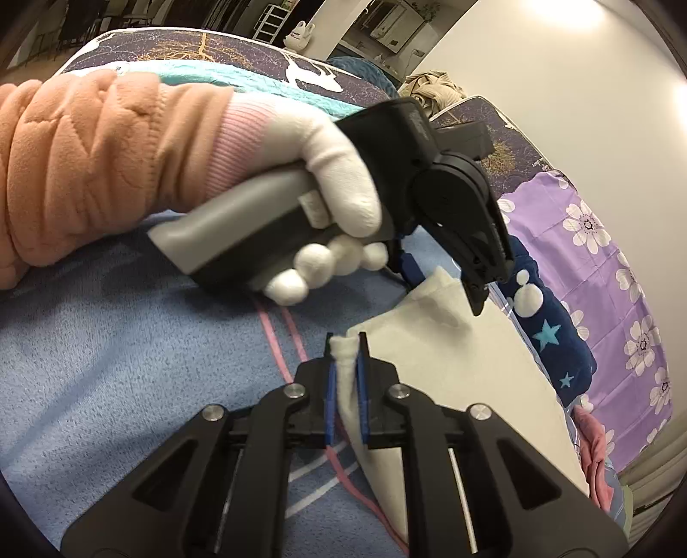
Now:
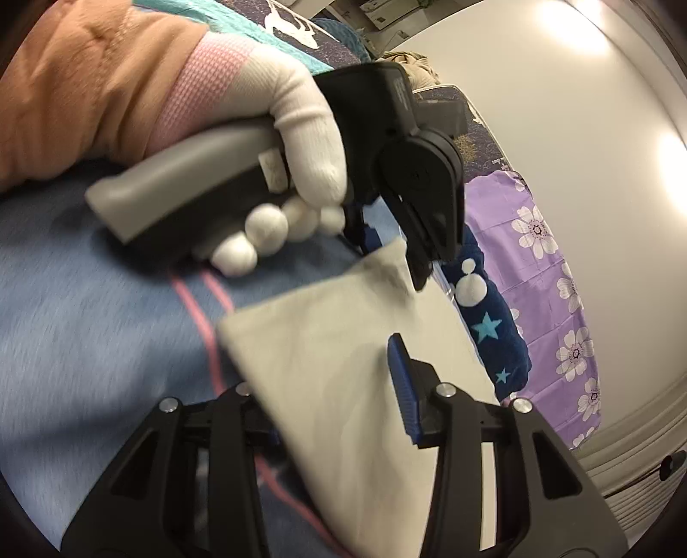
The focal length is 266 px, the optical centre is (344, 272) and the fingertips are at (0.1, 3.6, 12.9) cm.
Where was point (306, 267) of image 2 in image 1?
[355, 303]
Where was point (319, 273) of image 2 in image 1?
[373, 310]
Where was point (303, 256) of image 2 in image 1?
[351, 294]
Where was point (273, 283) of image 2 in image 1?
[328, 321]
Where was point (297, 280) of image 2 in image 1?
[350, 320]
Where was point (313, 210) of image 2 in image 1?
[356, 247]
